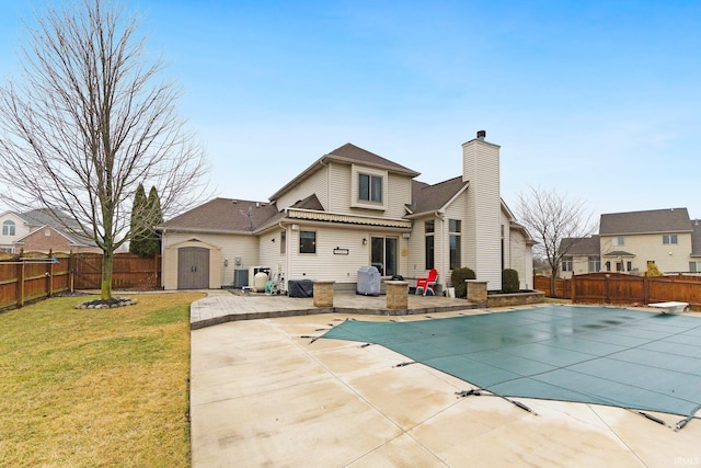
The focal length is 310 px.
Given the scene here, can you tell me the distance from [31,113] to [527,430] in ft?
46.4

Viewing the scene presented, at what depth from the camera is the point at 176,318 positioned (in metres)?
7.91

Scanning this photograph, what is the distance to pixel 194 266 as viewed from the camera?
1545 centimetres

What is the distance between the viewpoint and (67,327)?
7.04 metres

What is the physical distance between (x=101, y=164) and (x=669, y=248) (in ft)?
147

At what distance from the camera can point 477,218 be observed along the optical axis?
12.8 meters

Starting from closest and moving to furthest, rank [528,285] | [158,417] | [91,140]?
[158,417] → [91,140] → [528,285]

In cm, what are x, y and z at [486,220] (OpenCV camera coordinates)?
(580, -56, 1307)

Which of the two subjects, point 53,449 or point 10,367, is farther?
point 10,367

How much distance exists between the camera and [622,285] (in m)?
13.0

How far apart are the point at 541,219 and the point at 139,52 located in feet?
70.9

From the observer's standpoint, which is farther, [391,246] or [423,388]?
[391,246]

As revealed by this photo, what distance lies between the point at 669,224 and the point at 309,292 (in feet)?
127

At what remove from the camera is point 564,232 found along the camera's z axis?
19.3 metres

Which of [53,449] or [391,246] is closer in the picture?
[53,449]

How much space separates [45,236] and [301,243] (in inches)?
1400

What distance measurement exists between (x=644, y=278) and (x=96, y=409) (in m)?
17.0

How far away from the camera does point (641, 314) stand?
9875 mm

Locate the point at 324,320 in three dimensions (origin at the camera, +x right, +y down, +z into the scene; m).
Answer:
(-0.66, 2.22, 7.90)

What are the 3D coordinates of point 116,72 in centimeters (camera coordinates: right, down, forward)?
(-768, -529, 1009)

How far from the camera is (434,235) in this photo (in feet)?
42.1

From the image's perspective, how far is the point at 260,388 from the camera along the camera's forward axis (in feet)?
12.3

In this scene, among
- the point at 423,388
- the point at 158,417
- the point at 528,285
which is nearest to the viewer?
the point at 158,417
